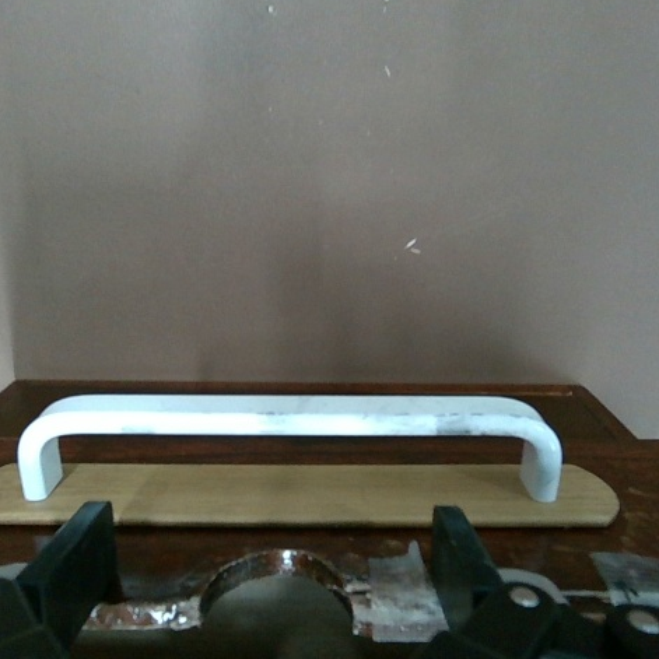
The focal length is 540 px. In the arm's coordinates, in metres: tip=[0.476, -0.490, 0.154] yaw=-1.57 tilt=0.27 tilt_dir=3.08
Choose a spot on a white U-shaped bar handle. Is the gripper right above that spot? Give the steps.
White U-shaped bar handle: at (80, 414)
Spot straight below the gripper: (272, 534)
Offset right in the picture ≈ -0.057 m
Offset up in the picture ≈ 0.037 m
Picture right, in the arm's axes = (cos(yaw), sin(yaw)) = (cos(-1.57), sin(-1.57)) = (0.001, -1.000)
Picture up, in the arm's axes = (-sin(yaw), cos(yaw)) = (1.000, 0.001)
Move = offset right × picture right + offset up × picture up = -0.057 × (0.001, -1.000) + 0.037 × (1.000, 0.001) = (0.037, 0.057) m
Goal = tip + move = (0.476, -0.490) + (0.037, 0.057) = (0.513, -0.433) m
Distance to move = √(0.037² + 0.057²) = 0.068 m
Lined up (within 0.02 m)? 0.068 ≥ 0.02, so no
